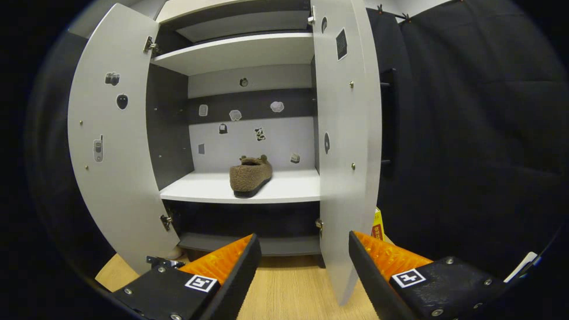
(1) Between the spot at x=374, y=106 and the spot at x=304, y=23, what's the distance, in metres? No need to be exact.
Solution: 0.65 metres
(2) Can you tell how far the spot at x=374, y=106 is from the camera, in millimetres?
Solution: 150 millimetres
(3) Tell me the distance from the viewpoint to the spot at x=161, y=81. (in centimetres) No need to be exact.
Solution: 47 centimetres
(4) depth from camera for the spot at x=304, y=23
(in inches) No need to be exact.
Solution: 20 inches
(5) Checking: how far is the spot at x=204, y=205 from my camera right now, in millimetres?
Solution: 741 millimetres
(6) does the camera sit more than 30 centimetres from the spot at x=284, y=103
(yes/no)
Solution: Yes
